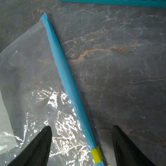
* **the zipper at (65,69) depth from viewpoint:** 0.154m
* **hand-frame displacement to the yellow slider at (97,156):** 0.020m to the right, 0.040m down and 0.001m back
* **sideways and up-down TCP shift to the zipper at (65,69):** 0.024m to the left and 0.032m up
